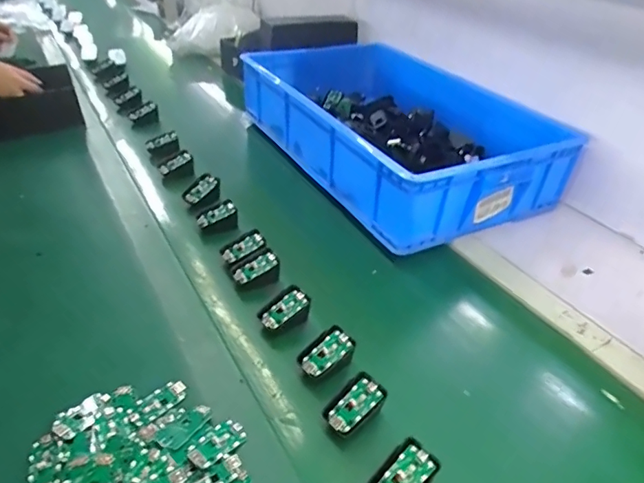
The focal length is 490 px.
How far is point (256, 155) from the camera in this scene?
1111mm

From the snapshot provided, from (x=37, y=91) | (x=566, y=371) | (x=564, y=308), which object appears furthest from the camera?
(x=37, y=91)

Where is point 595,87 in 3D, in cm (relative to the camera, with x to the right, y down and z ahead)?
(61.7, -34.9, 111.2)

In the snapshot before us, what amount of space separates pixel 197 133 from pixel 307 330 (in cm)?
64.0

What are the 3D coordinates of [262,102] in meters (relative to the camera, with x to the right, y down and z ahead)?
(-0.135, -0.314, 1.115)

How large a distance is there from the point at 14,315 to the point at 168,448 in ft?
2.669

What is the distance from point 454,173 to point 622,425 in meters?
0.384

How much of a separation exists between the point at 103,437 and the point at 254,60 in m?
0.880

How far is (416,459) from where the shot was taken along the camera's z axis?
48.1 centimetres

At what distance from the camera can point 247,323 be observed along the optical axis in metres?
0.679

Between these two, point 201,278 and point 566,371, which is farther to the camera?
point 201,278

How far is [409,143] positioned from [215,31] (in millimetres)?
956

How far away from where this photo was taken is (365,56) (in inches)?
48.64

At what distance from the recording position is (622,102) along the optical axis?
3.556 ft

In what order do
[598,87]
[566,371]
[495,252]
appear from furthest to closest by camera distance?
[598,87], [495,252], [566,371]

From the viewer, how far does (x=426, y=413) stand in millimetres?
629

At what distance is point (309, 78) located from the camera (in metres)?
1.222

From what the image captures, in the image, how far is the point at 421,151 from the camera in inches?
38.76

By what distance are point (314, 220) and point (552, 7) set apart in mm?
747

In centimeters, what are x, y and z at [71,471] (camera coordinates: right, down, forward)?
(-24.1, 22.1, 47.3)

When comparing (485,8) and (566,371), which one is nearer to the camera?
(566,371)

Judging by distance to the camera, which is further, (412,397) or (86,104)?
(86,104)

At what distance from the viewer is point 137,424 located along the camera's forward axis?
52.9cm
